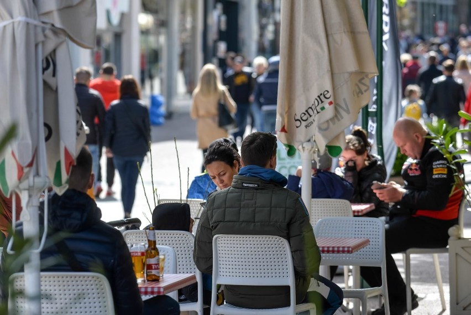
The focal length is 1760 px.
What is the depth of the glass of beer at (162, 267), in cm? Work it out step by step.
Edge pixels: (162, 253), (161, 278)
True size ≈ 11.7 cm
Apparent size = √((162 − 161)² + (278 − 253)²) = 25 px
Depth = focal length × true size ÷ apparent size = 1760 × 11.7 ÷ 25 = 823.7 cm
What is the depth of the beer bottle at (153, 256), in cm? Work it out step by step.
Edge pixels: (151, 225), (152, 281)
True size ≈ 26.0 cm
Apparent size = √((152 − 151)² + (281 − 225)²) = 56 px
Depth = focal length × true size ÷ apparent size = 1760 × 26.0 ÷ 56 = 817.1 cm
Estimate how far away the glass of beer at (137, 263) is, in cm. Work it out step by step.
Edge pixels: (138, 243), (138, 282)
True size ≈ 18.5 cm
Apparent size = 282 − 243 = 39 px
Depth = focal length × true size ÷ apparent size = 1760 × 18.5 ÷ 39 = 834.9 cm
